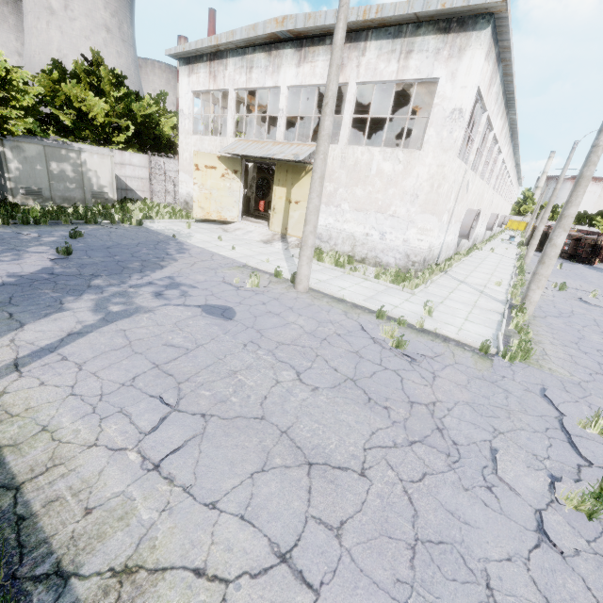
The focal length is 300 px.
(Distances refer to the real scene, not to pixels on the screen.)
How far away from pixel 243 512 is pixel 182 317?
16.0 feet

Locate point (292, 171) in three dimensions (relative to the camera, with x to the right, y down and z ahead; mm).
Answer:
(-498, -7263, 16781)

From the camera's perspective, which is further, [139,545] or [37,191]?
[37,191]

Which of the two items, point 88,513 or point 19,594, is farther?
point 88,513

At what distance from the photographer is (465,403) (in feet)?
18.4

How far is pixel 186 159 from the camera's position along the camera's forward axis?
21766mm

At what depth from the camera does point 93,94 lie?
20.3 meters

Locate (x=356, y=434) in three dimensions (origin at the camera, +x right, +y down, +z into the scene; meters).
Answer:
(0.82, 1.99, 4.50)

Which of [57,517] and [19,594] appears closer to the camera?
[19,594]

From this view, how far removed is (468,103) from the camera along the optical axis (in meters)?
11.8

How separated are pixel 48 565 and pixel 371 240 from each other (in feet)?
48.1

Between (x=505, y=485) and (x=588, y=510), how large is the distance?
92 cm

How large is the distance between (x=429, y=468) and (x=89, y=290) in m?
8.54

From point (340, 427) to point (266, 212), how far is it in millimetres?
26304

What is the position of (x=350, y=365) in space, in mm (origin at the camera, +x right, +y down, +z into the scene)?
(1012, 1326, 6285)

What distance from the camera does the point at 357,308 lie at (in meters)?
9.42

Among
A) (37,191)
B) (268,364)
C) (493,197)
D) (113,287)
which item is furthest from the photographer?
(493,197)

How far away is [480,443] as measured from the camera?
4.71 metres

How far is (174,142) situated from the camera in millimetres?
29422

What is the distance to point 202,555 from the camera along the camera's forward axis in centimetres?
282

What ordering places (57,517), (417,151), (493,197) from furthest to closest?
(493,197) → (417,151) → (57,517)

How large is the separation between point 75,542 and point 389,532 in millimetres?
3076

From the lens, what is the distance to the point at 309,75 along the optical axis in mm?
15047
